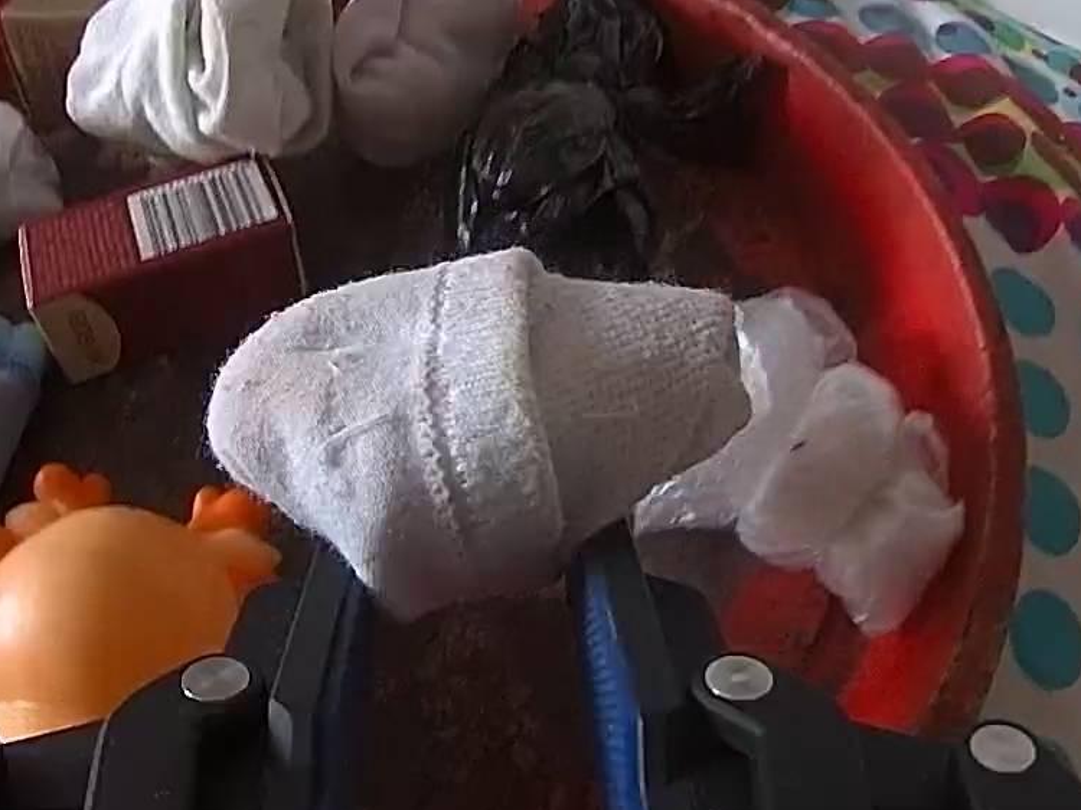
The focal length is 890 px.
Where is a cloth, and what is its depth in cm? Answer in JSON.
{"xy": [202, 64], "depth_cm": 19.6}
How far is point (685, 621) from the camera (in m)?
0.09
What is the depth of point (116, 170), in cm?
24.8
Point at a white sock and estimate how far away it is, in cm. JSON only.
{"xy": [466, 415], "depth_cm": 10.3}
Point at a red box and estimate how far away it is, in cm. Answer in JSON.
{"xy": [186, 260], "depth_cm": 18.9}
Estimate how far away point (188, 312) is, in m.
0.20
